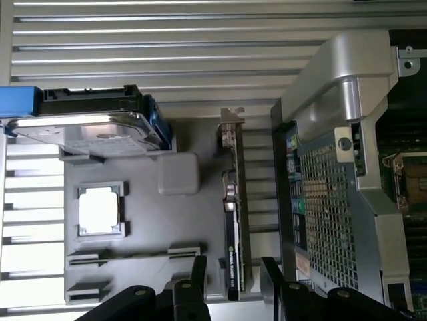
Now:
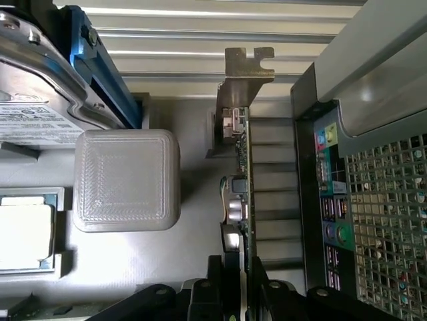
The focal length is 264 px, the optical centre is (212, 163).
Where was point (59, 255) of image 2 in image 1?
[123, 223]
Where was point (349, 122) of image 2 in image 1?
[302, 134]
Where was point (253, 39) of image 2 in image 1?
[244, 74]
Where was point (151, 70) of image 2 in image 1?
[174, 100]
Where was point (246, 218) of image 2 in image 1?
[236, 193]
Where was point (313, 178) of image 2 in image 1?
[284, 171]
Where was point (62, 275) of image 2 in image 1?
[126, 236]
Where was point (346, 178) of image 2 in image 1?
[300, 170]
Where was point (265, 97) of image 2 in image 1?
[253, 115]
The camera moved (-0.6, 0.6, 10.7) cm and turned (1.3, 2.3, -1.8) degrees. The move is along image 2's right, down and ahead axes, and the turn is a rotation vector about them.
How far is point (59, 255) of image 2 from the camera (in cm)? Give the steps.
In image 1: (123, 223)
Lens distortion: small
Corrected for the turn = (123, 223) rotated by (-1.3, -2.3, 1.8) degrees = (109, 227)
Shift in x = 109 - 59 = 50 px
Pixels from centre = 109 - 212 = -103 px
Depth = (focal length × move right - pixels from centre × move ahead) / shift = (264 × (-0.6) - (-103) × 10.7) / 50 = (-158.4 - (-1102.1)) / 50 = 943.7 / 50 = 18.9 cm
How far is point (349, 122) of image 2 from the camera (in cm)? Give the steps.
In image 1: (302, 134)
Lens distortion: small
Corrected for the turn = (302, 134) rotated by (-1.3, -2.3, 1.8) degrees = (291, 143)
Shift in x = 291 - 349 = -58 px
Pixels from centre = 291 - 212 = 79 px
Depth = (focal length × move right - pixels from centre × move ahead) / shift = (264 × (-0.6) - 79 × 10.7) / (-58) = (-158.4 - 845.3) / (-58) = -1003.7 / (-58) = 17.3 cm
